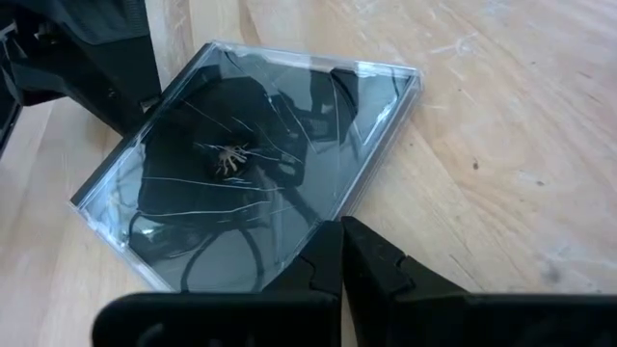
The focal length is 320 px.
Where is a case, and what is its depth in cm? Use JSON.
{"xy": [245, 165], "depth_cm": 12.7}
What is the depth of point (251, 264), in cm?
10.9
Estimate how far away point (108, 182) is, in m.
0.150
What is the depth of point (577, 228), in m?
0.077
